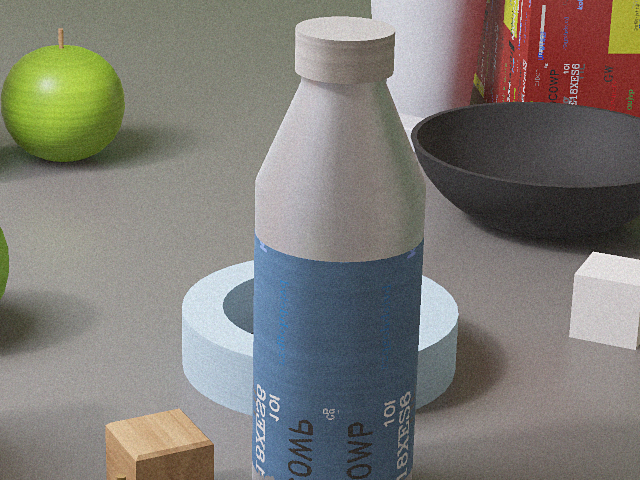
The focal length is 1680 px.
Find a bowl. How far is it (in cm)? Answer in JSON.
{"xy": [535, 157], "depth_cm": 86.2}
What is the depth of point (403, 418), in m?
0.534
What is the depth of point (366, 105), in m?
0.500
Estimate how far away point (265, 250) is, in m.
0.515
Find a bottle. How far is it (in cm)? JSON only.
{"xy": [338, 268], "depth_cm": 50.3}
